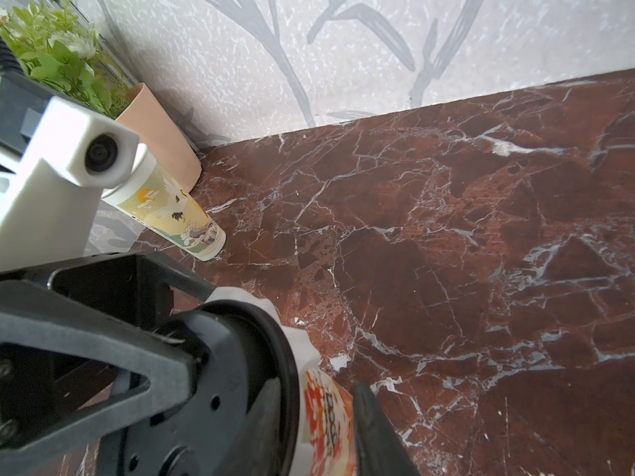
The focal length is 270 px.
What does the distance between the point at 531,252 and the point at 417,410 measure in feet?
0.549

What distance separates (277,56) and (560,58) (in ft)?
1.329

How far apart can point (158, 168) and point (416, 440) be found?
394mm

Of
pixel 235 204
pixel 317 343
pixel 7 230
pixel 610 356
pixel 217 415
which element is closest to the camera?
pixel 217 415

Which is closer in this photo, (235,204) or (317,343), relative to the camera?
(317,343)

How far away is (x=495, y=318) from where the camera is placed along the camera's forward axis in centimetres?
23.1

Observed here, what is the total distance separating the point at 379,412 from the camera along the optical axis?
0.076 metres

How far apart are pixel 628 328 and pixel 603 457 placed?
0.085 meters

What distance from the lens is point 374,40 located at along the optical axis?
39.8 cm

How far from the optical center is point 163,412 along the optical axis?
3.97 inches

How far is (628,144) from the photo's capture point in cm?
26.1

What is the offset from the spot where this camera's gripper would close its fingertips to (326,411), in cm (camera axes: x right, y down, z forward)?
(0.4, 1.7, 1.8)

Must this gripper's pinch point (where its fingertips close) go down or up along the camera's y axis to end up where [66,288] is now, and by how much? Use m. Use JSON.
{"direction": "up", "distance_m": 0.029}

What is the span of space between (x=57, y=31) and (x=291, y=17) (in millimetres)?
359

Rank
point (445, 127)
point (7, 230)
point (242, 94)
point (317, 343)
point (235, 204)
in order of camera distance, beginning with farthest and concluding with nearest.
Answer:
point (242, 94), point (235, 204), point (445, 127), point (317, 343), point (7, 230)

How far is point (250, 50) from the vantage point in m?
0.474

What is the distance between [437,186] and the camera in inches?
12.95

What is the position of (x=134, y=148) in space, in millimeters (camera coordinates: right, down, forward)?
(-103, -47, 150)

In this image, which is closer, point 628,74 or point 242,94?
point 628,74

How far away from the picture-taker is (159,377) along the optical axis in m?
0.097

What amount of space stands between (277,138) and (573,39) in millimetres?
458

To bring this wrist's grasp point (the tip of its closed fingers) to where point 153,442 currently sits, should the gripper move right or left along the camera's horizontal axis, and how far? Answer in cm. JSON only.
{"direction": "left", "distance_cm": 6.1}

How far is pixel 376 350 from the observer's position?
0.846 feet

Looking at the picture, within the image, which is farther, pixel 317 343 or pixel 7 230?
pixel 317 343

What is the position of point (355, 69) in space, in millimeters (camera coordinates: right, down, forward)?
(61, -257, 440)

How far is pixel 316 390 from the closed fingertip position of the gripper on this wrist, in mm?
16

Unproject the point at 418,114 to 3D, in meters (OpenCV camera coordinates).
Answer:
(0.155, -0.176, 0.413)
